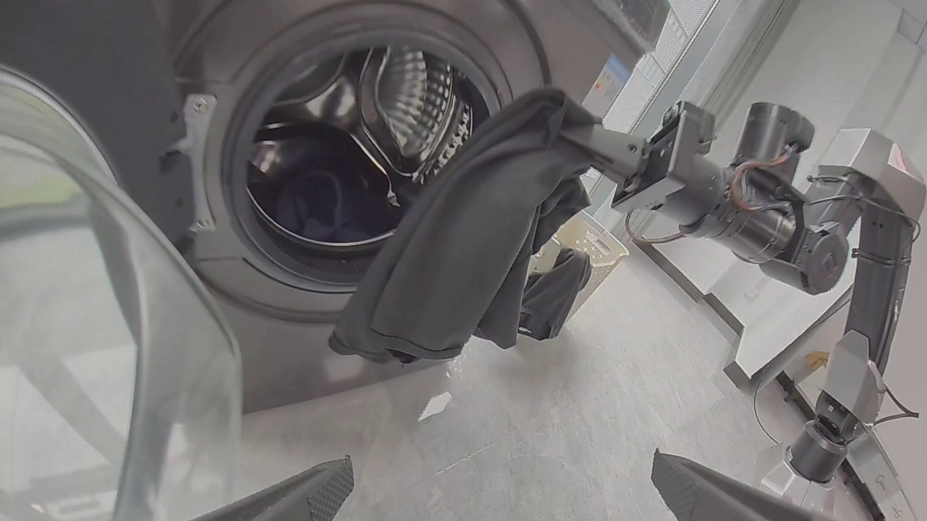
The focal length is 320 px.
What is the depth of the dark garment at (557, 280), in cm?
80.5
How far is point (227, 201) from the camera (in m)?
0.23
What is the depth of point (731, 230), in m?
0.23
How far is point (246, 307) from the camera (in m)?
0.33
